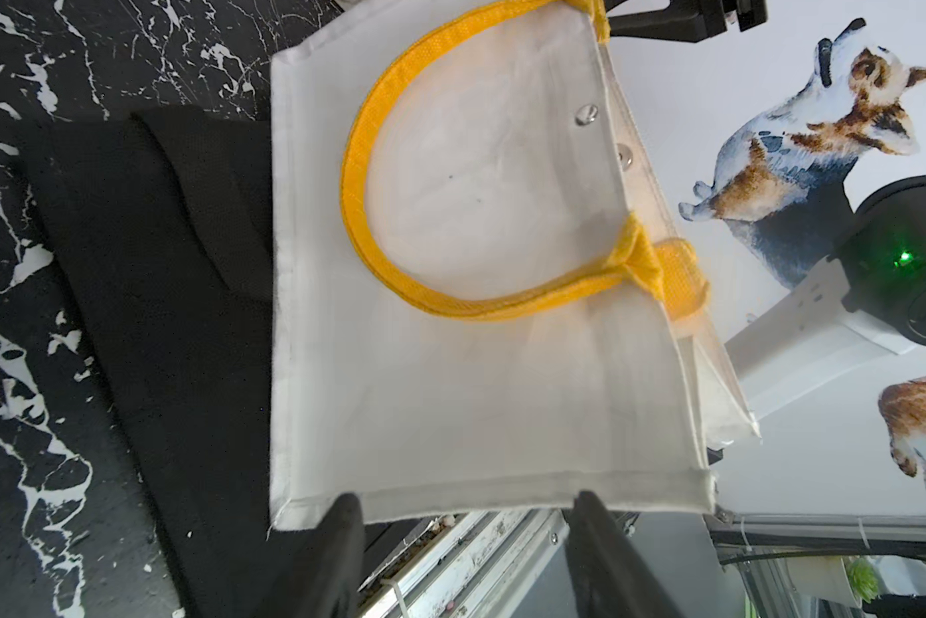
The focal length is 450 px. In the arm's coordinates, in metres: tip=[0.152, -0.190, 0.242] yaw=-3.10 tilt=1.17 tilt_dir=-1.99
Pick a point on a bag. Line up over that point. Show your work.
Bag: at (468, 357)
Going straight down, the gripper lands at: (152, 519)
Error right in the image ≈ 0.068 m
Error up in the image ≈ 0.061 m
Image right, in the arm's axes = (cos(yaw), sin(yaw)) = (cos(-3.10), sin(-3.10)) = (-0.999, -0.042)
Image up, in the arm's axes = (-sin(yaw), cos(yaw)) = (0.042, -0.999)
Move = error right × image right + error up × image up = 0.068 × (-0.999, -0.042) + 0.061 × (0.042, -0.999) = (-0.065, -0.064) m
Target = tip + move = (0.152, -0.190) + (-0.065, -0.064) = (0.087, -0.254) m
Distance to move = √((-0.065)² + (-0.064)²) = 0.091 m
Already lined up (within 0.02 m)? 0.091 ≥ 0.02, so no
